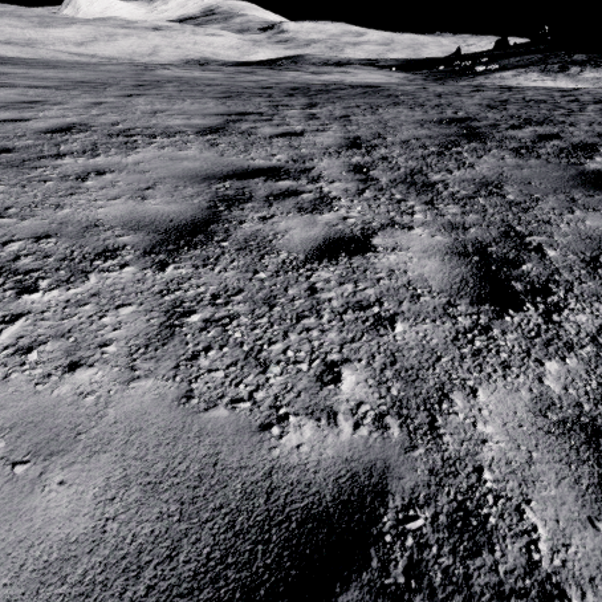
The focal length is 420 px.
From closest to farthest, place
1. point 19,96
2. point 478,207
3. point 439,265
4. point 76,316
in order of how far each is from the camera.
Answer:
point 76,316
point 439,265
point 478,207
point 19,96

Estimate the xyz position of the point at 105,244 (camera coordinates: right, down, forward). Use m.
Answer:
(-1.34, -0.38, 2.80)

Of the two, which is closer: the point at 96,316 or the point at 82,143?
the point at 96,316

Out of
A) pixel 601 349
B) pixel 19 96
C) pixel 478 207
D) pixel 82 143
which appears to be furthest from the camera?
pixel 19 96

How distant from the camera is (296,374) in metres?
1.91

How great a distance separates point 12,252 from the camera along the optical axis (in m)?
2.56

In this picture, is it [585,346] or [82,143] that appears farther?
[82,143]

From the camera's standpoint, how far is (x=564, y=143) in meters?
6.76

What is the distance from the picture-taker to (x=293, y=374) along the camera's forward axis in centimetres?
191

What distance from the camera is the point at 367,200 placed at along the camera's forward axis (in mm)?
4166

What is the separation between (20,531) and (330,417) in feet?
3.67

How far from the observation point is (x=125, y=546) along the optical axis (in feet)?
3.83

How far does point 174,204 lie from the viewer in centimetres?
357

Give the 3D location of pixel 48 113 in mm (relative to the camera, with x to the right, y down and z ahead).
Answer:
(-4143, -3065, 6652)

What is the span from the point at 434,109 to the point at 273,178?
270 inches

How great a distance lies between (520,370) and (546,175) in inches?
156

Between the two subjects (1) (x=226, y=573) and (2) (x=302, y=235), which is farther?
(2) (x=302, y=235)

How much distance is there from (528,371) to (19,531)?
217 cm

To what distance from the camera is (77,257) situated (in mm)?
2595

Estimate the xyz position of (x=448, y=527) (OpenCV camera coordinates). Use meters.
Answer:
(0.46, 0.72, 1.38)

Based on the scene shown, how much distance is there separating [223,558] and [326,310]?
1.44 m

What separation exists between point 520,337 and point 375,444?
48.1 inches

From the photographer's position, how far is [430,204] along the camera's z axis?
4.24 metres
